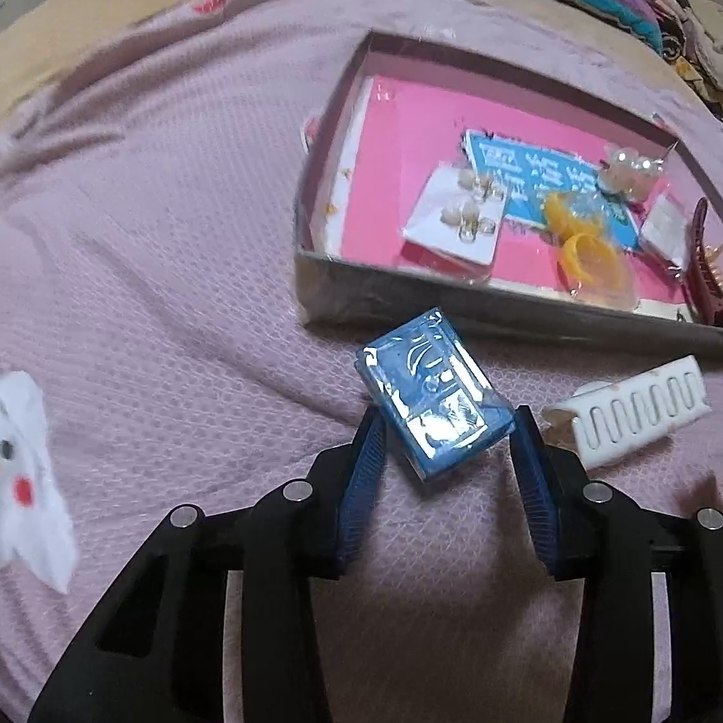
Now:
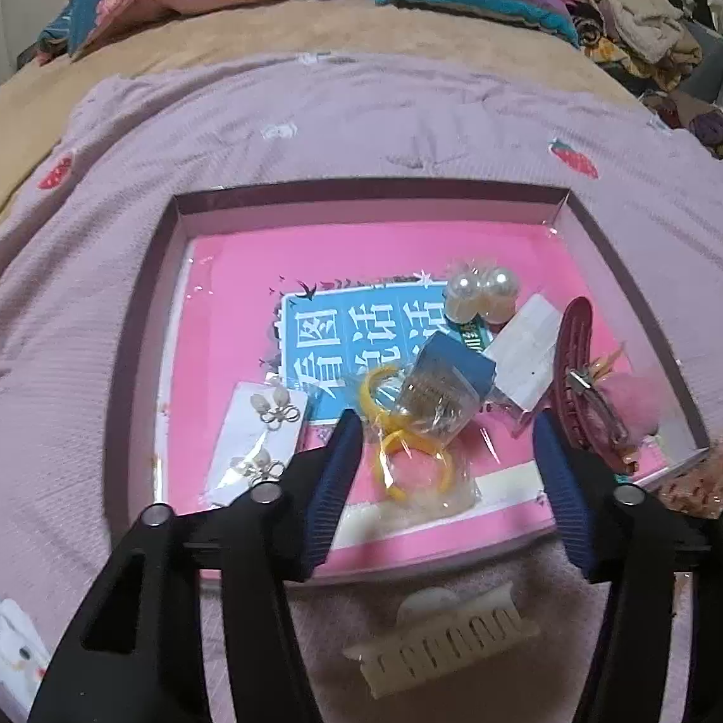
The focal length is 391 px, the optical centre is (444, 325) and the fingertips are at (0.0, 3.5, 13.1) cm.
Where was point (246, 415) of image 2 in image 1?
[452, 184]
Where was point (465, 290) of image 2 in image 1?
[622, 163]
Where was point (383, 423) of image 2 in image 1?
[573, 224]
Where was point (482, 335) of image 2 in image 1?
[623, 208]
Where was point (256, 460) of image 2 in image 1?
[466, 215]
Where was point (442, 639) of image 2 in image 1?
[646, 395]
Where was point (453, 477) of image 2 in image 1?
[626, 282]
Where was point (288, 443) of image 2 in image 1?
[494, 215]
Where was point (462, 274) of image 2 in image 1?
[617, 153]
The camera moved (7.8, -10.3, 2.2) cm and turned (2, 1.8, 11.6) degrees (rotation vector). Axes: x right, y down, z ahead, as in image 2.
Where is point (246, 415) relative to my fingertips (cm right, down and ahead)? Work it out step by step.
Same point in image 1: (452, 184)
Lens distortion: too large to triangulate
Estimated depth ≈ 16.4 cm
Right of the camera ≈ -9.4 cm
Down from the camera ≈ 4.3 cm
Offset = (right, down, depth) − fingertips = (-9.4, 4.3, 16.4) − (0.0, 3.5, 13.1) = (-9.4, 0.8, 3.3) cm
Between the fingers? no
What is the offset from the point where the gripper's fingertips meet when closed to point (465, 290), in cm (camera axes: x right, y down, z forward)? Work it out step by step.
Same point in image 1: (622, 163)
Lens distortion: too large to triangulate
Estimated depth ≈ 21.3 cm
Right of the camera = (x − centre x) × depth ÷ focal length = (465 − 444) × 21.3 ÷ 391 = 1.1 cm
Down from the camera = (y − centre y) × depth ÷ focal length = (290 − 325) × 21.3 ÷ 391 = -1.9 cm
Offset = (right, down, depth) − fingertips = (1.1, -1.9, 21.3) − (0.0, 3.5, 13.1) = (1.1, -5.4, 8.2) cm
Between the fingers? no
